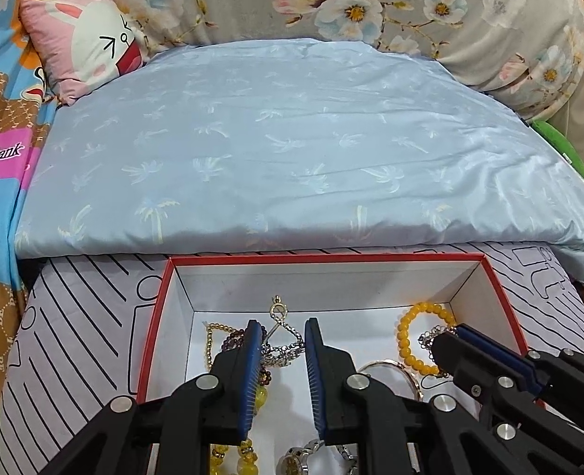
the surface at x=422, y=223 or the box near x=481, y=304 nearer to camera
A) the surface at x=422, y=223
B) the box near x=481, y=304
B)
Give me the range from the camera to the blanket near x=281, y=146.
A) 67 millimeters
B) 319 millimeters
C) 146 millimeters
B)
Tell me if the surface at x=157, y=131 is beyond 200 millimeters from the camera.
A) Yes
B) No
A)
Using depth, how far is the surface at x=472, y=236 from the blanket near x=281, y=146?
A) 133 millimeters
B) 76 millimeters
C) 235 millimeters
C)
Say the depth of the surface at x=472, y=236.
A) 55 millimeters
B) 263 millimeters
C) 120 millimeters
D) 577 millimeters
B)
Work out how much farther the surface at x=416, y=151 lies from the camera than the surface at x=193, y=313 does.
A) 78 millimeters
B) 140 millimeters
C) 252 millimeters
B)
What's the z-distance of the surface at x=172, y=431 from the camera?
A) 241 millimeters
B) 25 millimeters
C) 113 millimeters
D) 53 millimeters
D)
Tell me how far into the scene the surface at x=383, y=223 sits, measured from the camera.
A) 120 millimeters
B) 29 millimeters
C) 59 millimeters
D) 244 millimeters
D)
